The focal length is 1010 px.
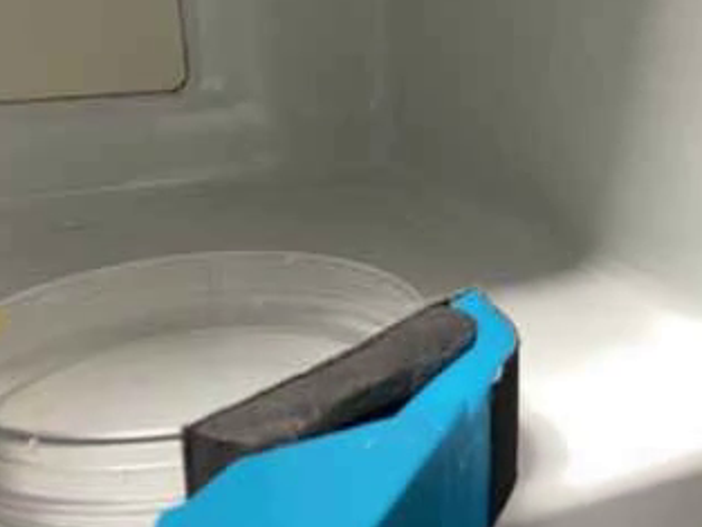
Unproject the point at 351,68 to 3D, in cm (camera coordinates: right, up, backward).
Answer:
(0.0, 8.2, -42.6)

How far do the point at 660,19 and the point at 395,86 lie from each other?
19.6 cm

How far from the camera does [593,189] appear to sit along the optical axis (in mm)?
285

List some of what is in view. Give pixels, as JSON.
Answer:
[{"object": "dish", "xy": [122, 398]}]

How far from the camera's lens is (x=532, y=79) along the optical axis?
0.31 metres

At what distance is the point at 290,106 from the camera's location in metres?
0.43

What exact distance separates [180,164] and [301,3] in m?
0.08

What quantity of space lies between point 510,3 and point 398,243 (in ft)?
0.28

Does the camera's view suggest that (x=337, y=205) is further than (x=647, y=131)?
Yes

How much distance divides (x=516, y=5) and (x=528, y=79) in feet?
0.08

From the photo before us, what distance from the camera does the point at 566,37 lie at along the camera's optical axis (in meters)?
0.29

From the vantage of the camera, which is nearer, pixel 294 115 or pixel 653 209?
pixel 653 209

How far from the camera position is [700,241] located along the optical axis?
0.773ft

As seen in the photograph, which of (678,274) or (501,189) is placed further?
(501,189)

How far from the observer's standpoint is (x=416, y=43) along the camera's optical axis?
400mm

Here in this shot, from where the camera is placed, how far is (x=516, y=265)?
11.39 inches

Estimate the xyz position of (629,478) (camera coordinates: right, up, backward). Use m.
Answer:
(0.051, -0.039, -0.182)

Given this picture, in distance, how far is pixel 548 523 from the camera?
6.94 inches
